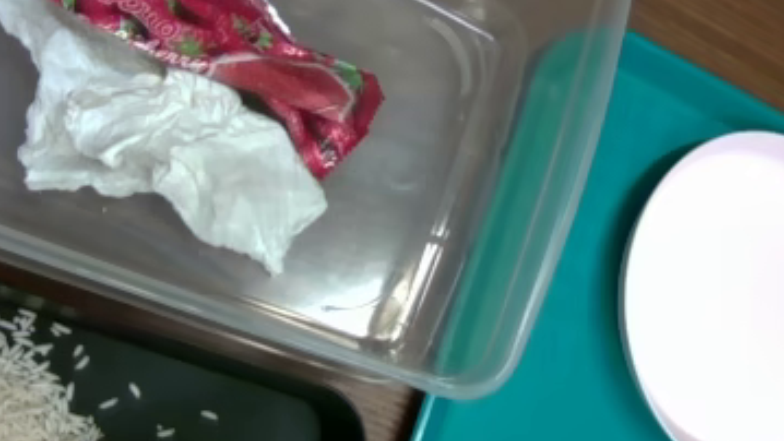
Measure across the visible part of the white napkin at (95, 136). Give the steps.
Real span ~ 5.7 cm
Edge pixels: (59, 189), (148, 59)
Apparent span = sqrt((148 - 59)**2 + (189 - 59)**2) = 158 px
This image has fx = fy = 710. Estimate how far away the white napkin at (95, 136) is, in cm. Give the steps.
Distance from the camera = focal length * real span / apparent span = 710 * 5.7 / 158 = 25.6 cm
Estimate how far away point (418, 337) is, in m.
0.321
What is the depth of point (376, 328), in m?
0.317
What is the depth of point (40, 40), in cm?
25.1
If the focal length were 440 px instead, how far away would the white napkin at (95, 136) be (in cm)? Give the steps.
Distance from the camera = focal length * real span / apparent span = 440 * 5.7 / 158 = 15.9 cm
